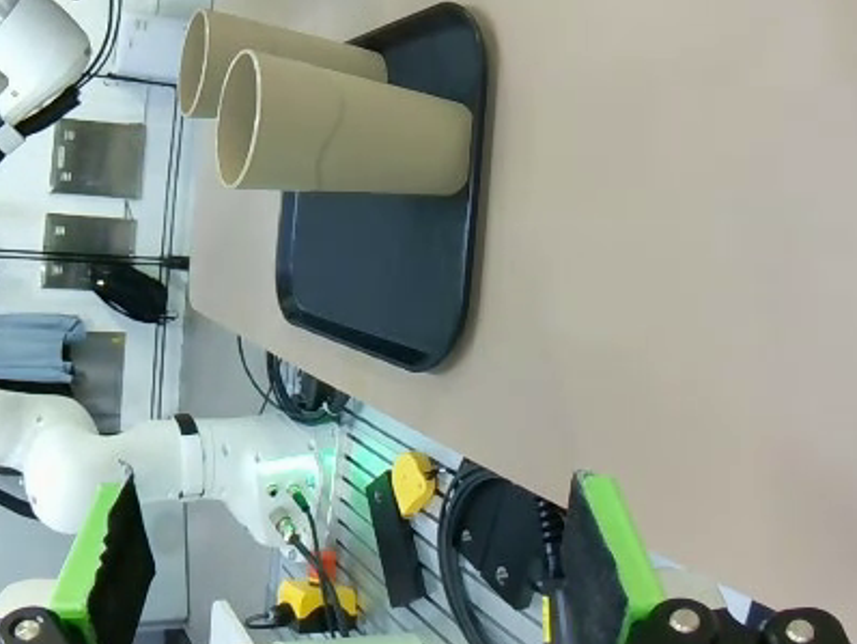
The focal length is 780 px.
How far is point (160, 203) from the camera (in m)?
4.371
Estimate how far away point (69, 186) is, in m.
4.153
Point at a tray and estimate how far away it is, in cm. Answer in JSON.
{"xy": [371, 268], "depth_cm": 63.8}
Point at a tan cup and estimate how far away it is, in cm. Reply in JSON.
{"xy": [300, 128], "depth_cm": 44.4}
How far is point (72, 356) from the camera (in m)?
4.215
